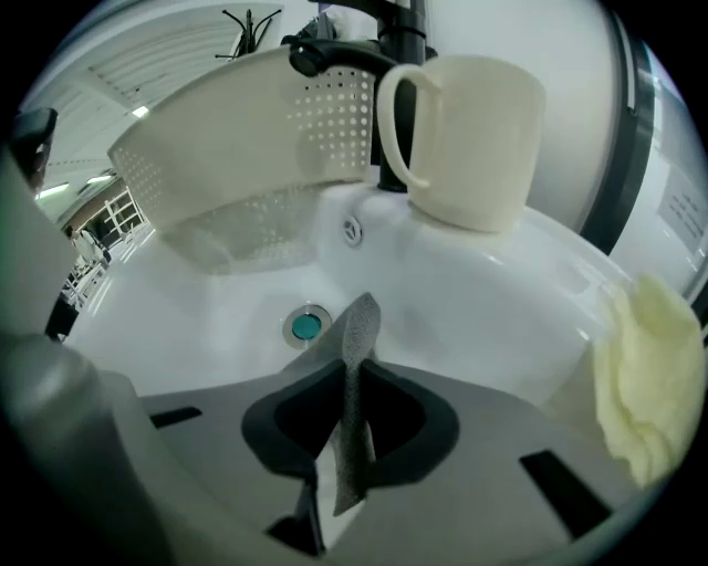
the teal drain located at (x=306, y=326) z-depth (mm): 192
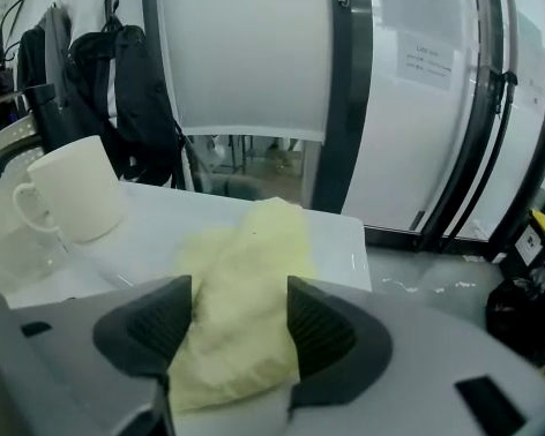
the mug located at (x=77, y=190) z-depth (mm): 96
